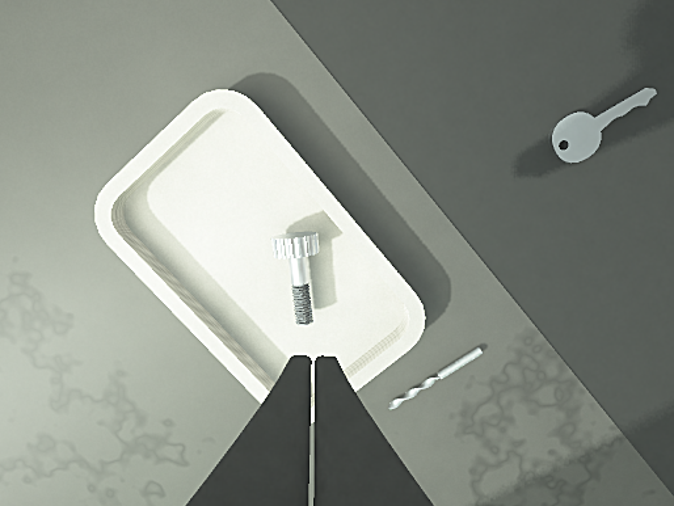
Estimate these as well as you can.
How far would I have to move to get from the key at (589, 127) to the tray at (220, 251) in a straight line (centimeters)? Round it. 16 cm
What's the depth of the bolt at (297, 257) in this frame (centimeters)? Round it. 18 cm
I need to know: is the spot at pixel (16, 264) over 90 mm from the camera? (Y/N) Y
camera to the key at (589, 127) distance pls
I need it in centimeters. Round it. 19 cm
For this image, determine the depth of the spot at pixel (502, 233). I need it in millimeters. 203 mm
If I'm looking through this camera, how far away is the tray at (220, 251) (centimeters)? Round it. 20 cm
